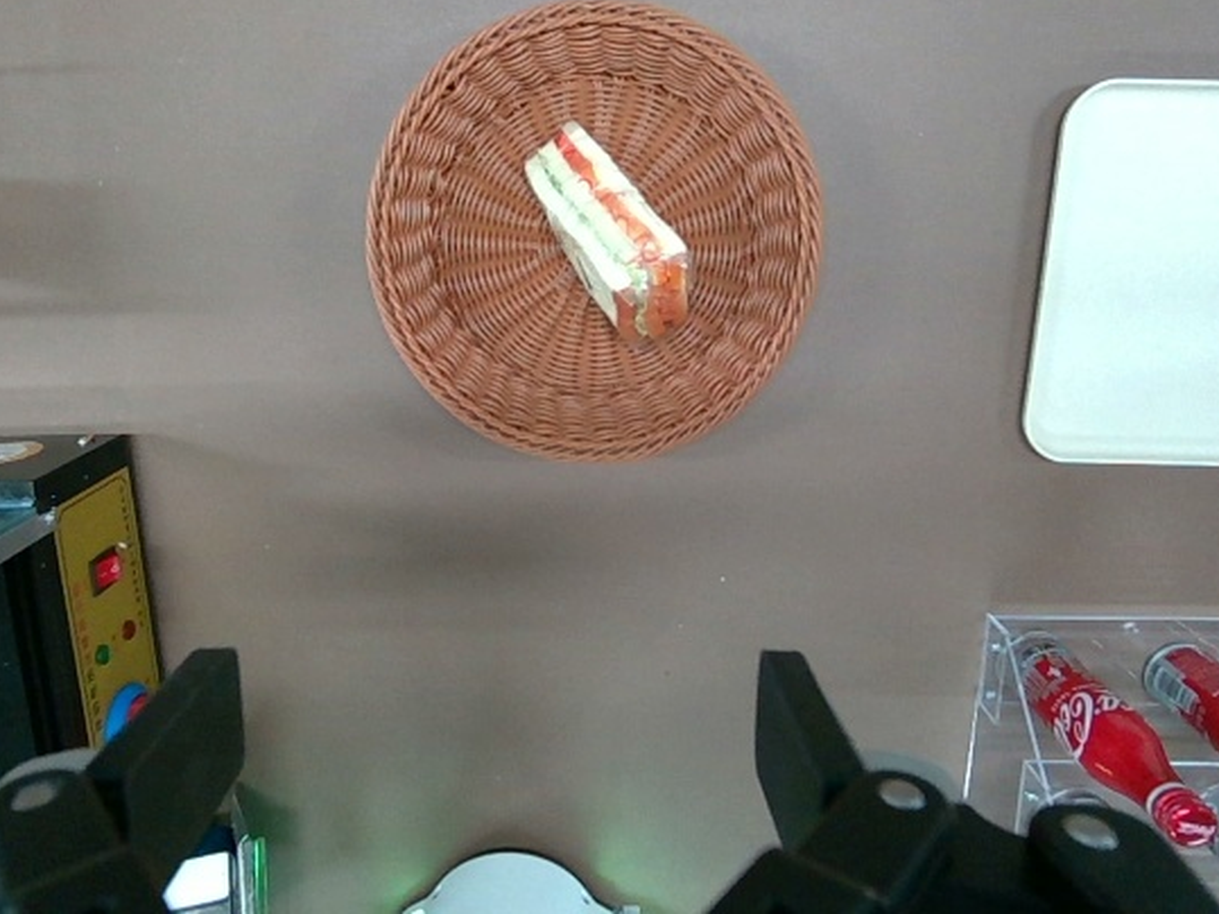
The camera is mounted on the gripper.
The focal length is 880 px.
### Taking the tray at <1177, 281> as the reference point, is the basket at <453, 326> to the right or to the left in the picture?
left

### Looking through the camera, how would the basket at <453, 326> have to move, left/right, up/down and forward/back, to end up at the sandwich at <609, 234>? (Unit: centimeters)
10.4cm to the right; 4.7cm up; 10.3cm back

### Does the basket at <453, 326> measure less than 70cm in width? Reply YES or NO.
YES

